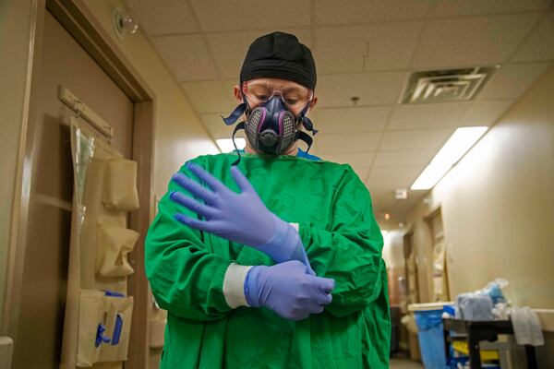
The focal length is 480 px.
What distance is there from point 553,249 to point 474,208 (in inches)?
68.5

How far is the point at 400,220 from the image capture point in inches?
377

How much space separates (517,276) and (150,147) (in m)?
3.29

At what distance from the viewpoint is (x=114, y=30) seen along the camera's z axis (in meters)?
2.46

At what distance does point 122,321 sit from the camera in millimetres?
2191

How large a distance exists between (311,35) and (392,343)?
7234 mm

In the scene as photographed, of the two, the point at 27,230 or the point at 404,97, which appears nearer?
the point at 27,230

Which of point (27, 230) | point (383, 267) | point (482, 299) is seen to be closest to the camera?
point (383, 267)

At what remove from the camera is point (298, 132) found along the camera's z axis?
1.09 meters

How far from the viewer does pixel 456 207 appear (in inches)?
231

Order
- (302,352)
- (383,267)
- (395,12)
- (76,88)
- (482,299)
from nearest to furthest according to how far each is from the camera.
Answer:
(302,352), (383,267), (76,88), (395,12), (482,299)

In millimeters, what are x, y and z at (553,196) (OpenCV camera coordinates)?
(2000, 90, 3496)

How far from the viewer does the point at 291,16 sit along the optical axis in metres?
2.75

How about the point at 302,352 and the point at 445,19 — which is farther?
the point at 445,19

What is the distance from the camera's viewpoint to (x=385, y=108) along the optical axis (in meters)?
4.06

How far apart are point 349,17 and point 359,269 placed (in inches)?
87.4

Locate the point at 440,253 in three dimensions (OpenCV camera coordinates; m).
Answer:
(2.33, 0.98, 6.89)

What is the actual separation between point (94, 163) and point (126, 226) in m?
0.51

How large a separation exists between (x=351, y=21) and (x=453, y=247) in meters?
4.11

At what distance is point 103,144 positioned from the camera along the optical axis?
2.26 m

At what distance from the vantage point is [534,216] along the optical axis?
3842mm

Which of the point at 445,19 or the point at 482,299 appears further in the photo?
the point at 482,299

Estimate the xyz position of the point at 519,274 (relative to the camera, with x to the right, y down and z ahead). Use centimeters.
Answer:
(208, 77, 415)
